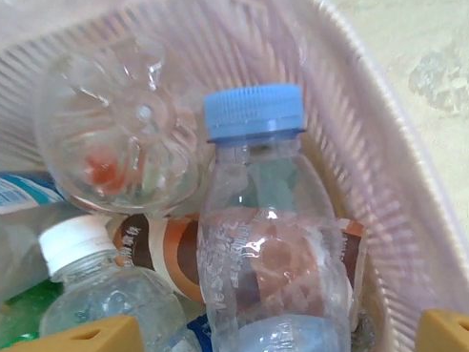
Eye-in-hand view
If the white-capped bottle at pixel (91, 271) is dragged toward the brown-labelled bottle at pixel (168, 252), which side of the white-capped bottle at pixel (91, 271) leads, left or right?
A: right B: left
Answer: A
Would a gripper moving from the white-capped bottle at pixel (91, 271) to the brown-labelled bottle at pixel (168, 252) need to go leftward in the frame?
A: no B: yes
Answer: A
